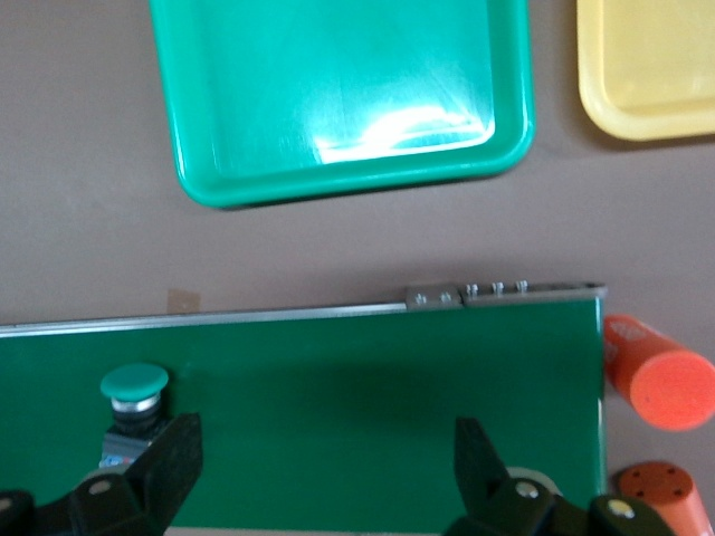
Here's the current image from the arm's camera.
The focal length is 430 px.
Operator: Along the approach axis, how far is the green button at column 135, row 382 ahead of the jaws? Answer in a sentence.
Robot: Only counting the approach direction, the green button at column 135, row 382 is forward of the fingertip plane by 11 centimeters.
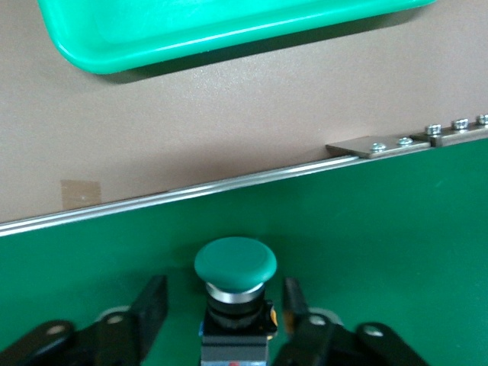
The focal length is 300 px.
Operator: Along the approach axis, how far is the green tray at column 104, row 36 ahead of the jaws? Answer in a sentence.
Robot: Only counting the approach direction, the green tray at column 104, row 36 is forward of the fingertip plane by 5 centimeters.
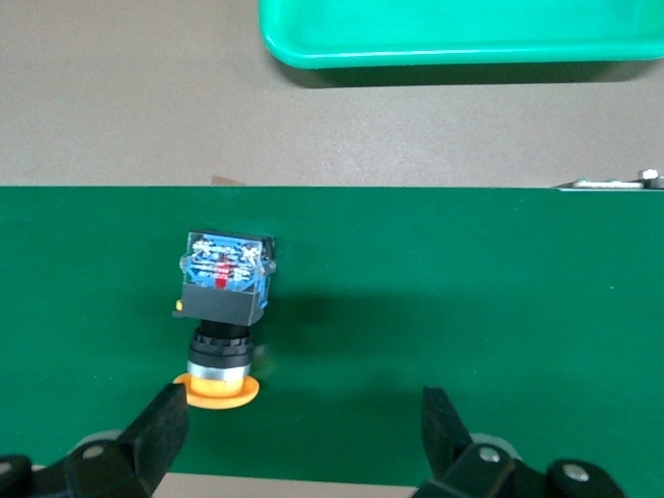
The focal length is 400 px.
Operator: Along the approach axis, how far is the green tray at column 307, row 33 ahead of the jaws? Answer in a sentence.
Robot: Only counting the approach direction, the green tray at column 307, row 33 is forward of the fingertip plane by 12 centimeters.
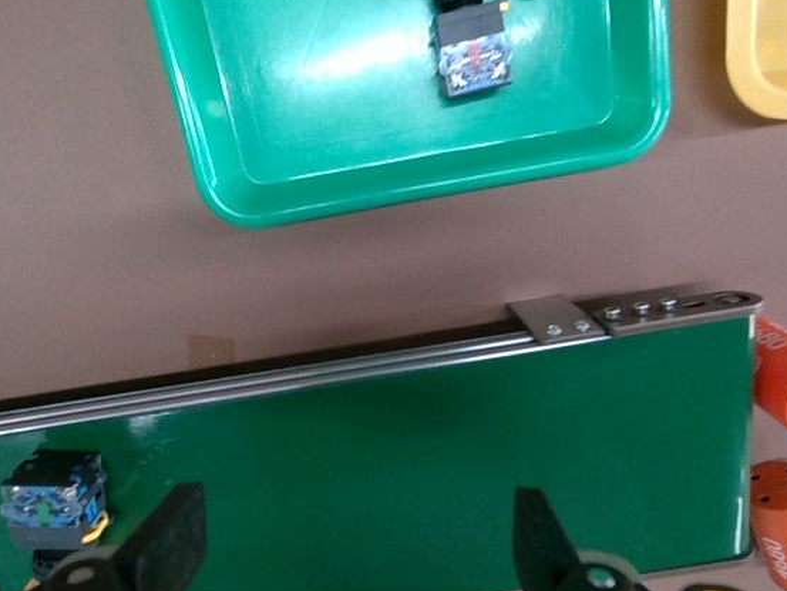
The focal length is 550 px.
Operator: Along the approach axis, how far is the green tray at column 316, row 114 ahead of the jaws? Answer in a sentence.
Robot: Only counting the approach direction, the green tray at column 316, row 114 is forward of the fingertip plane by 16 centimeters.
